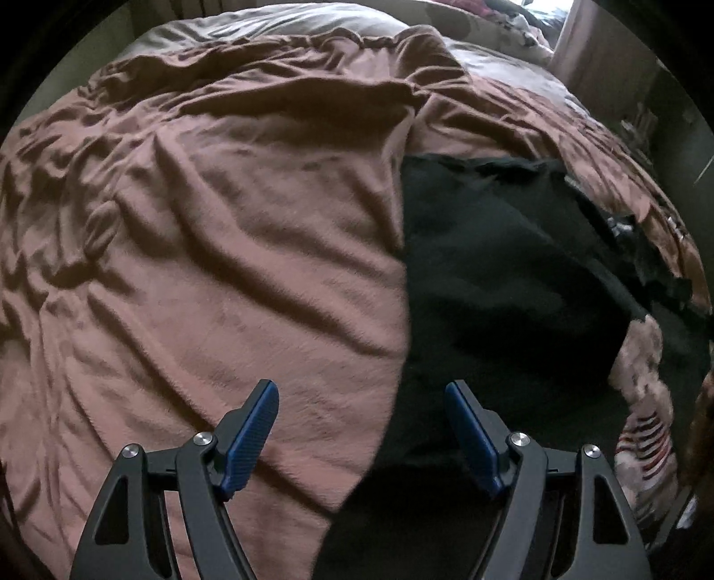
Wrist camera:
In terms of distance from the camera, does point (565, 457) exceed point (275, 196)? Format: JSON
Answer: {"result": false}
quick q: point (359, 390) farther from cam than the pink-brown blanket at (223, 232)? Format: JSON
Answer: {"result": false}
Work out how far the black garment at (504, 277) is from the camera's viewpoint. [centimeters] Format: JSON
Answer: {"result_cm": 15.8}
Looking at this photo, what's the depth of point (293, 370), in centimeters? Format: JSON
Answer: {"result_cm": 13.7}
